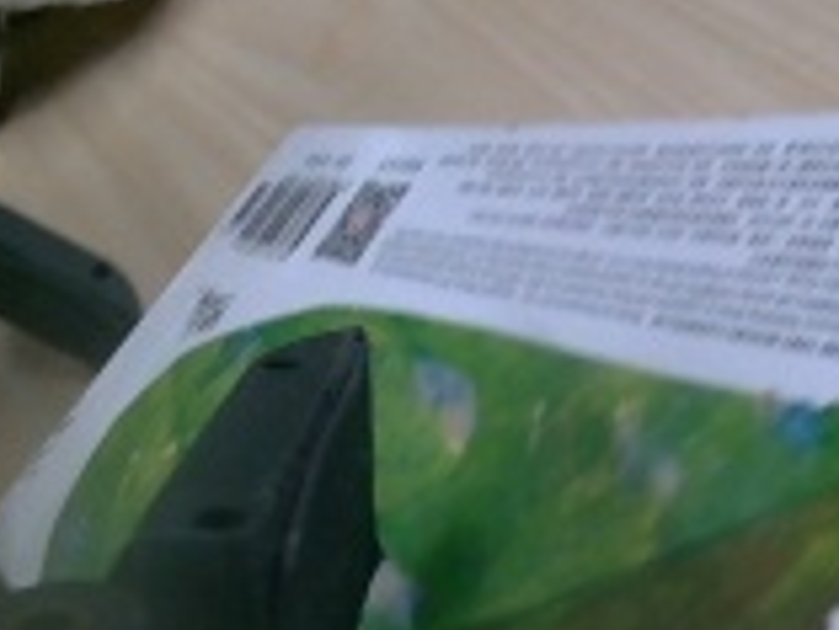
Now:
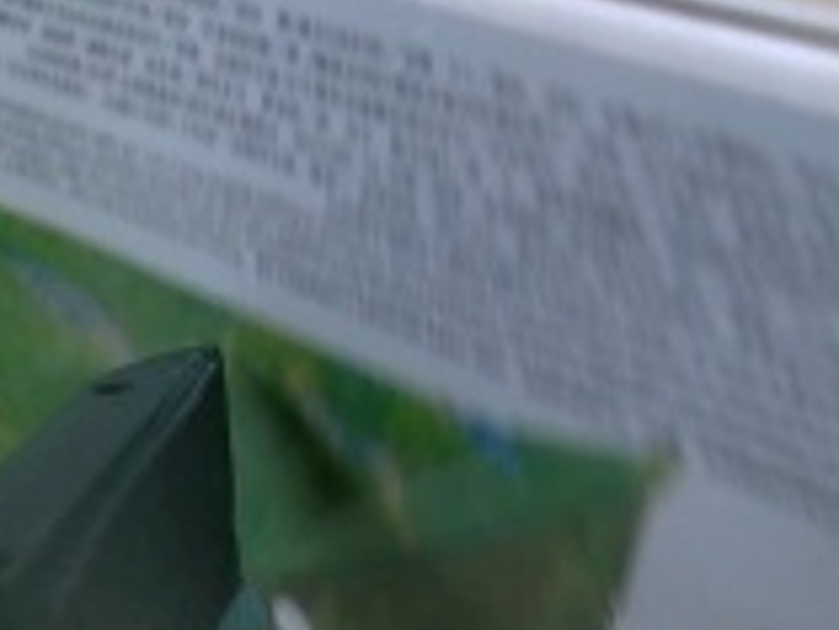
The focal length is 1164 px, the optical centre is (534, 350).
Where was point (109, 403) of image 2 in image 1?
on the gripper
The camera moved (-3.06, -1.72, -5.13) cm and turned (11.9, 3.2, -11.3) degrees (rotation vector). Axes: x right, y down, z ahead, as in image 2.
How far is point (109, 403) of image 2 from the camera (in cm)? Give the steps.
In image 1: it moves with the camera, so can't triangulate
Estimated depth ≈ 7.8 cm
